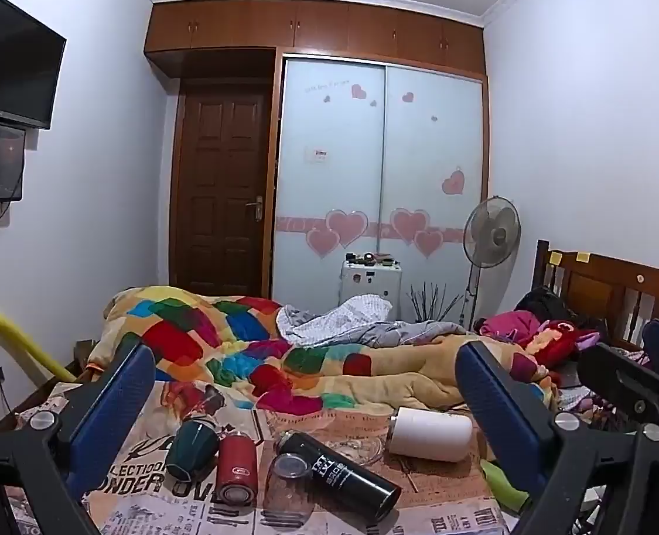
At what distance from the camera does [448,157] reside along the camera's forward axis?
236.4cm

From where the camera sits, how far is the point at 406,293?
8.107ft

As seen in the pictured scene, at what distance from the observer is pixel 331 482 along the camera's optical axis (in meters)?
0.438

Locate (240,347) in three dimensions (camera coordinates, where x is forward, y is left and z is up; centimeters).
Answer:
(112.7, 28.5, -26.4)

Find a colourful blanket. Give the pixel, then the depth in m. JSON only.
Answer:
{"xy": [245, 351], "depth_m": 1.098}

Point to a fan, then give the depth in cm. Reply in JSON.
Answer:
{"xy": [492, 233], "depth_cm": 193.0}

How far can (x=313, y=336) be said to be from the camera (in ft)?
4.052

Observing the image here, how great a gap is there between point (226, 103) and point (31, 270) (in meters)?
2.139

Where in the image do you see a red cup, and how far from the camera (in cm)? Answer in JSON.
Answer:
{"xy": [235, 467], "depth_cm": 43.7}

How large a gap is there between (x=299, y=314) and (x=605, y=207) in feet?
4.647

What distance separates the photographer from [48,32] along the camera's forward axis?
0.900 metres

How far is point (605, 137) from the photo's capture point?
1.189 m

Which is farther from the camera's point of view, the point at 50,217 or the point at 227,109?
the point at 227,109

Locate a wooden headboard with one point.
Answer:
(655, 287)

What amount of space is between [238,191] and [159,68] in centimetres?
126.6

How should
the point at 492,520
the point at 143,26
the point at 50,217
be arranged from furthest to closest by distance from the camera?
the point at 143,26 > the point at 50,217 > the point at 492,520

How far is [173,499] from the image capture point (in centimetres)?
40.8

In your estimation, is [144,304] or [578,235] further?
[578,235]

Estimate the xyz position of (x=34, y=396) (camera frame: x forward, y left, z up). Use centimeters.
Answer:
(116.0, 133.3, -63.2)

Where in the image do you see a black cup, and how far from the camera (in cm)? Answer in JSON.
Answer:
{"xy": [341, 472], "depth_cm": 44.4}

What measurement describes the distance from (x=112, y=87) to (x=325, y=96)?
1409 millimetres

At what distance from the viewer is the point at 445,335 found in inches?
43.69

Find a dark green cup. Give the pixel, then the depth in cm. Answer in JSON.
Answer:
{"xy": [191, 446], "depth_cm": 46.5}
